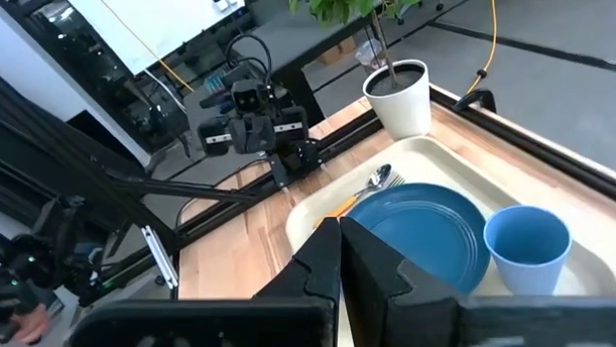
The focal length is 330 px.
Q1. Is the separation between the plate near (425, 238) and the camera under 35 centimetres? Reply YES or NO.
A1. NO

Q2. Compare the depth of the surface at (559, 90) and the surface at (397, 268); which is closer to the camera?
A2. surface at (397, 268)

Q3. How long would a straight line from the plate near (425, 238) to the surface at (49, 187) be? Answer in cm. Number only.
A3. 293

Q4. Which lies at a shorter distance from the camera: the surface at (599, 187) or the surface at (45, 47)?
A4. surface at (599, 187)

